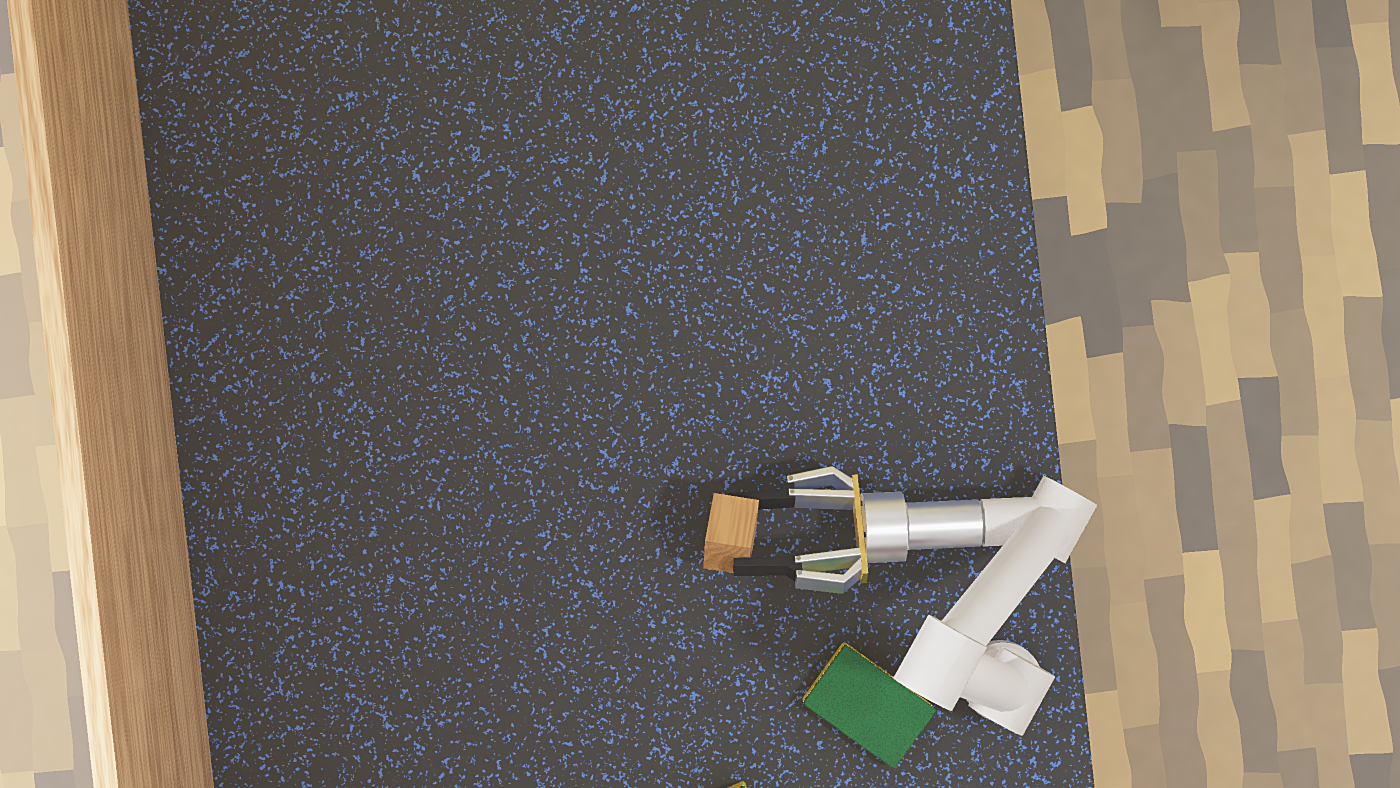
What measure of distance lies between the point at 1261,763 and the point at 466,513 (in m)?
1.135

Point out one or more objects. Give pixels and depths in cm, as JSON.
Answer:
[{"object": "block", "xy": [729, 531], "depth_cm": 296.4}]

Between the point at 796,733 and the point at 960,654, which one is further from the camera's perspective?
the point at 796,733

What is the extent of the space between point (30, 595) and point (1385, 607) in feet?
5.236

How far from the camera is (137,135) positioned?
3041 mm

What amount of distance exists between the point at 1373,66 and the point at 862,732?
3.784ft

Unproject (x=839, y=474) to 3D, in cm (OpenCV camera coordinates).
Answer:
(13.4, 7.7, 301.6)

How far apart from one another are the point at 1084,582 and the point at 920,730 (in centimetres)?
70.0

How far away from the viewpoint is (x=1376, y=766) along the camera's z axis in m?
3.703

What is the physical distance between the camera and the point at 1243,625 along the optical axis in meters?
3.700

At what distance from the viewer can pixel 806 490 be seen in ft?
9.860

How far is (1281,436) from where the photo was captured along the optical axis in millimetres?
3697

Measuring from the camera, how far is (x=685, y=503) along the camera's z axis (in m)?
3.077

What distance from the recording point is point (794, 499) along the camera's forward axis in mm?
3008

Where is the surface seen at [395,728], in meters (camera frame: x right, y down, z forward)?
(-0.299, 0.328, 3.078)

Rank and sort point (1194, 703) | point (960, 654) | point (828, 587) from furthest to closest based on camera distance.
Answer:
point (1194, 703), point (828, 587), point (960, 654)

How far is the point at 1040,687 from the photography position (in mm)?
2947

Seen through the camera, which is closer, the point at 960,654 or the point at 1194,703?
the point at 960,654
